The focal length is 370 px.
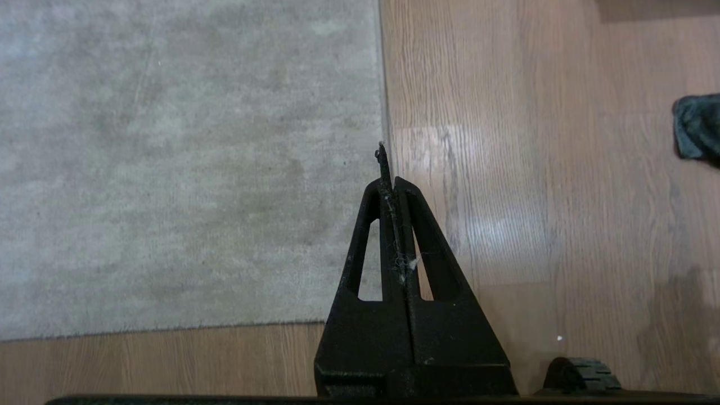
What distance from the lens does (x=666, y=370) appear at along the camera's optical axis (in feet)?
2.02

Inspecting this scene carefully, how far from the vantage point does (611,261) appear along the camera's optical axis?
0.64 metres

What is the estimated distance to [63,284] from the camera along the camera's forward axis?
66.2 centimetres

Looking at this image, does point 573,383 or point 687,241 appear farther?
point 687,241

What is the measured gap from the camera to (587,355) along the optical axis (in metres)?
0.62

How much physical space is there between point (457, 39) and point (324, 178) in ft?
1.21

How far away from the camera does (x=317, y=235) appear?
64.4 cm

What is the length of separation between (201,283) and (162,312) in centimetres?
8.7

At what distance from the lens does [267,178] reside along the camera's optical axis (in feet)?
2.18

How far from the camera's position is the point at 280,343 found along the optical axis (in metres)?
0.64

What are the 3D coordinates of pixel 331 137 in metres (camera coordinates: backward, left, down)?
(-0.668, 0.053, -0.126)

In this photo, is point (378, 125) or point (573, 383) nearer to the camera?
point (573, 383)

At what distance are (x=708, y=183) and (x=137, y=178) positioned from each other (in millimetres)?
1042

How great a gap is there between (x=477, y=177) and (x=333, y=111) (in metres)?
0.29

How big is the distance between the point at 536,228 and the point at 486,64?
12.61 inches

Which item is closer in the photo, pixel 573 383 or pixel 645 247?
pixel 573 383

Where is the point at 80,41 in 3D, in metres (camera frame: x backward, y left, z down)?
(-0.699, 0.540, -0.320)

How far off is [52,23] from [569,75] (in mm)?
999

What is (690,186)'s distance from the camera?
0.65 m

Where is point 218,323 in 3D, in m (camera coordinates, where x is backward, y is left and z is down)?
(-0.638, 0.249, 0.205)

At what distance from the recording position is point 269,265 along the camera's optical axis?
2.110 ft
